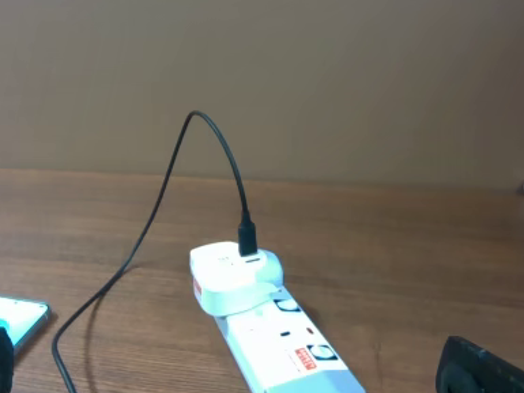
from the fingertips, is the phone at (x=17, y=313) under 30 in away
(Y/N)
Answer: Y
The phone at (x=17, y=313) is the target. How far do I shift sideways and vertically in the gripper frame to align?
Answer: left: 7.0 in; down: 6.9 in
